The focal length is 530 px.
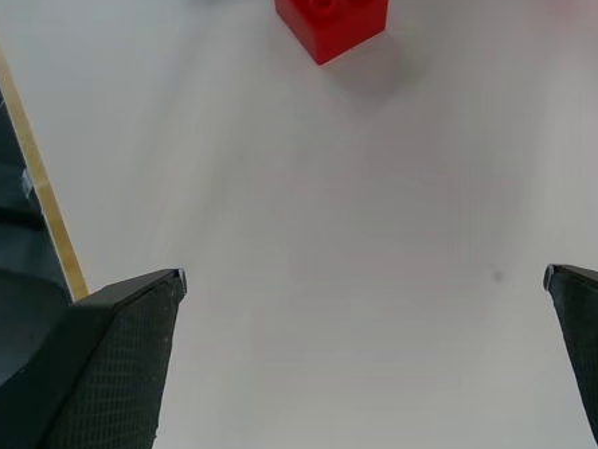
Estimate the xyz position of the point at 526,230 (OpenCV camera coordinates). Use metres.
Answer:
(0.081, 0.002, 0.185)

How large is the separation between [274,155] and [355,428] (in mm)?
103

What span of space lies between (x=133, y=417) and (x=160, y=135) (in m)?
0.151

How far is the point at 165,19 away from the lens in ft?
0.755

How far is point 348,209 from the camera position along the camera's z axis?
0.195m

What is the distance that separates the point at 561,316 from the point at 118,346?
7.7cm

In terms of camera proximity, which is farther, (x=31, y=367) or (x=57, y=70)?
(x=57, y=70)

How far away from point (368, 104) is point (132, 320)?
15.2 cm

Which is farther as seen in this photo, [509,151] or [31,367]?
[509,151]

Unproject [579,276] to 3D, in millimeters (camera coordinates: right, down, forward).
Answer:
(50, 9, 90)

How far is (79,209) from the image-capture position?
0.674 feet

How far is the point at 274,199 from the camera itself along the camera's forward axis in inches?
7.82

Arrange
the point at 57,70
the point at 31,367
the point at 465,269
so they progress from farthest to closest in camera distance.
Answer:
the point at 57,70 → the point at 465,269 → the point at 31,367

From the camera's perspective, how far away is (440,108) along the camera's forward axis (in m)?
0.206

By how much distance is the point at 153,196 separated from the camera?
20.4 centimetres

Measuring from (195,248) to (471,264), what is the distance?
0.098 metres

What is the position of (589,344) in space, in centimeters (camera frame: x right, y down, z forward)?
(4.8, 2.0, 8.4)

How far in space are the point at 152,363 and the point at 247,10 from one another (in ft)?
0.594

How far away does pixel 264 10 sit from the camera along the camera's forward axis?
22.9 centimetres

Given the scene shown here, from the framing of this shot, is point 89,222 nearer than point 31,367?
No

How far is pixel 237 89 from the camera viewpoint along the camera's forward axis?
216mm

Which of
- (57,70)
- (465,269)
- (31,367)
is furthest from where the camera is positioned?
(57,70)

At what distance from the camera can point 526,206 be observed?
0.618ft
